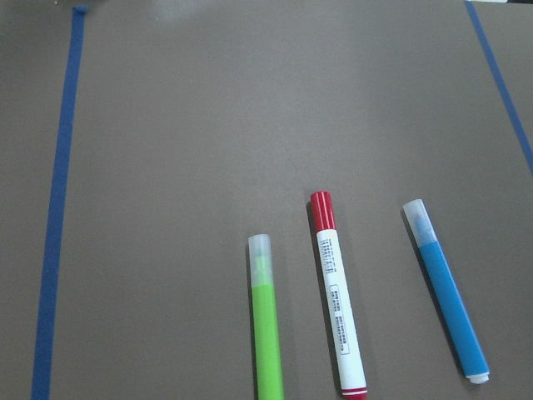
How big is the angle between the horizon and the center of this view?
64 degrees
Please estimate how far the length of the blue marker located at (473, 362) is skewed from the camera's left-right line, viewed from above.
78 degrees
